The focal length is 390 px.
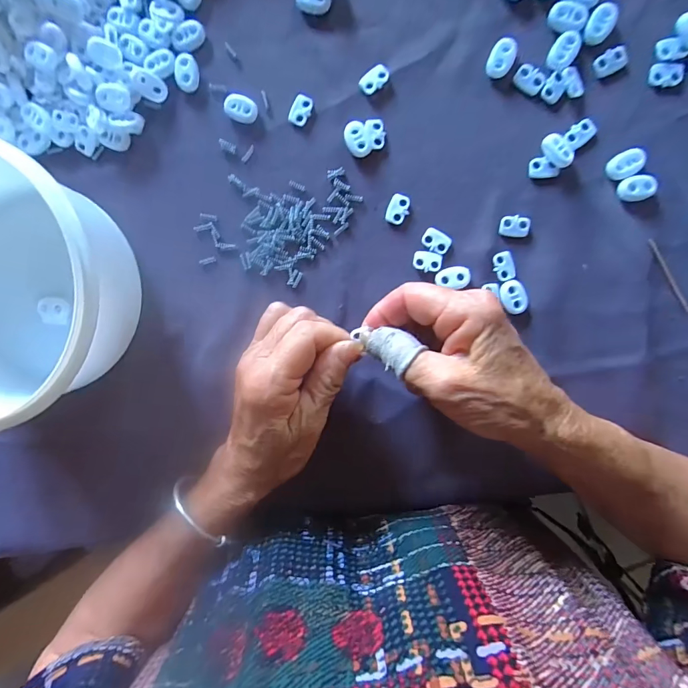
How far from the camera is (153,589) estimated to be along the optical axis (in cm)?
25.0

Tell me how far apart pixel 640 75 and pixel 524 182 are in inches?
3.59

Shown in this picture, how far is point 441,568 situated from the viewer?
8.56 inches

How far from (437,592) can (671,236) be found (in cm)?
26.2

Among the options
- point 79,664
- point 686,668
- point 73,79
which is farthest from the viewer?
point 73,79

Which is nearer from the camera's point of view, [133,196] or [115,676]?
[115,676]

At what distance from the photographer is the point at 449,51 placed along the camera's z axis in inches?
9.88

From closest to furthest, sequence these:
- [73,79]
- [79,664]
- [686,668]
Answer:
[686,668] < [79,664] < [73,79]

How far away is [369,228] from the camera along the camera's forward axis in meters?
0.268

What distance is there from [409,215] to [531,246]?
0.084 metres

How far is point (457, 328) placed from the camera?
0.660 feet

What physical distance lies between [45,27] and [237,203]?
0.512 feet

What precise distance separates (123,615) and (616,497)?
0.309 meters

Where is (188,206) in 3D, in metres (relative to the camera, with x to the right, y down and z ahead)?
(-0.109, -0.096, 0.274)

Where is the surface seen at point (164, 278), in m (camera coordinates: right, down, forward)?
(-0.129, -0.047, 0.281)

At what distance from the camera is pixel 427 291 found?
210 millimetres

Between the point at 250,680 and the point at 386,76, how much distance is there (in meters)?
0.339

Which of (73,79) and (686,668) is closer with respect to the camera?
(686,668)

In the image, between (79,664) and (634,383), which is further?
(634,383)

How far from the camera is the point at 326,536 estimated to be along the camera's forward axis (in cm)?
25.9

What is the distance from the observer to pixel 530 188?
0.257 metres

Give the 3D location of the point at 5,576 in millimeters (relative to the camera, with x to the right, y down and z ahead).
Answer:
(-673, 463, 779)

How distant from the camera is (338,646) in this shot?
18.7cm
